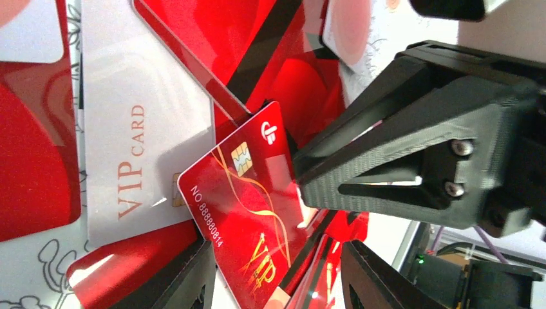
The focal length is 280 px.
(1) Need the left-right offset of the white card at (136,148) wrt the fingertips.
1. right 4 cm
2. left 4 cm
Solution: 2
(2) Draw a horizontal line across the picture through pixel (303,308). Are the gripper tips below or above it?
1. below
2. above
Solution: 2
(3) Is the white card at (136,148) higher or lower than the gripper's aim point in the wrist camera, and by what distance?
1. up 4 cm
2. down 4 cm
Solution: 1
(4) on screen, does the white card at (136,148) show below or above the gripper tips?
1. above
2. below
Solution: 1
